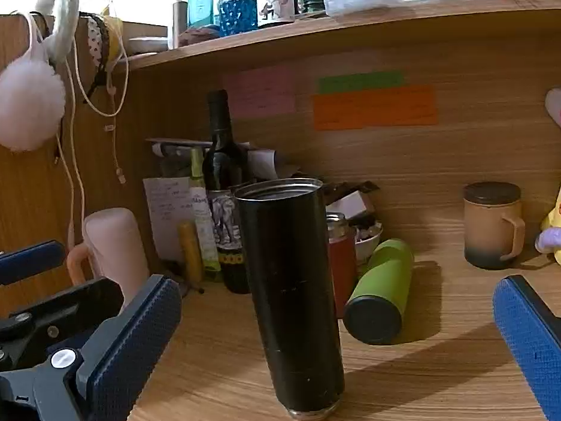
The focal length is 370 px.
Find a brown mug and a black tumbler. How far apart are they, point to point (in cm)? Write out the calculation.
Brown mug: at (494, 227), depth: about 48.7 cm
Black tumbler: at (281, 214), depth: about 23.1 cm
Offset across the image: about 26.3 cm
Depth offset = 48.7 - 23.1 = 25.6 cm
Straight-line distance = sqrt(offset across the image^2 + depth offset^2) = sqrt(26.3^2 + 25.6^2) = 36.7 cm
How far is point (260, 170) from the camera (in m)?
0.54
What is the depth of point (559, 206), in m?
0.46
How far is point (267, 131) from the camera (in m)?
0.67
